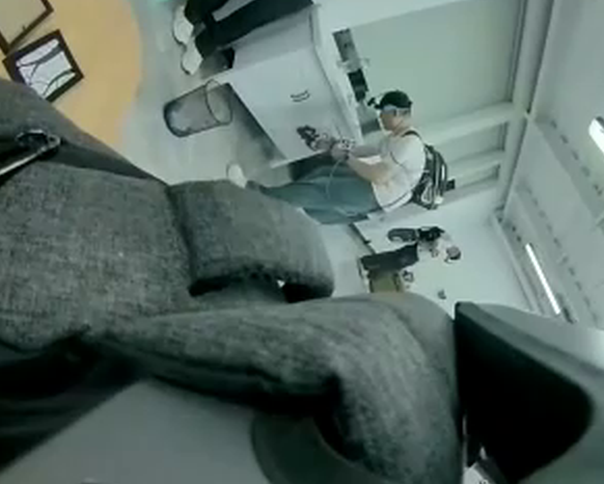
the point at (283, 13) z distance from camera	1.57 m
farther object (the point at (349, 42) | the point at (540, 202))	the point at (540, 202)
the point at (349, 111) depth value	2.05 m
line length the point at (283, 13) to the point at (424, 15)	1.07 m
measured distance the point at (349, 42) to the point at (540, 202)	3.18 m
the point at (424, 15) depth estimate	1.78 m
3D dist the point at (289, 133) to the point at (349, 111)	0.44 m
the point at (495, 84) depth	2.38 m
